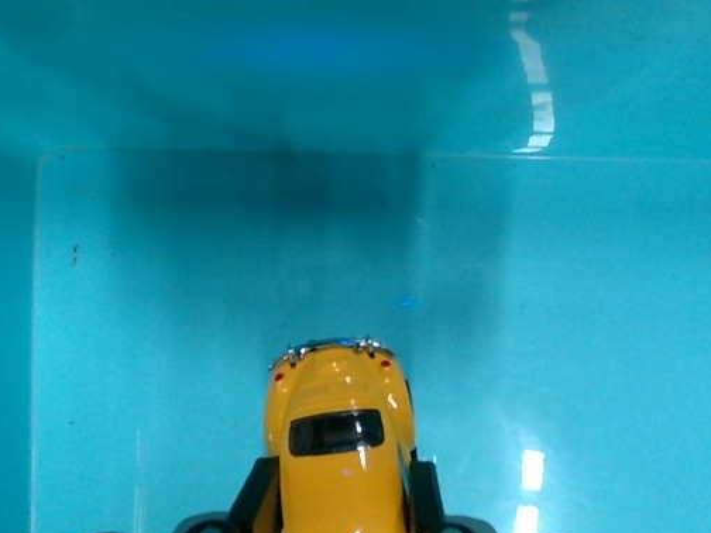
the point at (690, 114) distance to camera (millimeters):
154
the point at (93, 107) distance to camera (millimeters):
178
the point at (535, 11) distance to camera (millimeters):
115
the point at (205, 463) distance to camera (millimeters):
202
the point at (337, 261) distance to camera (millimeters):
198
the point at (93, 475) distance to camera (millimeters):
207
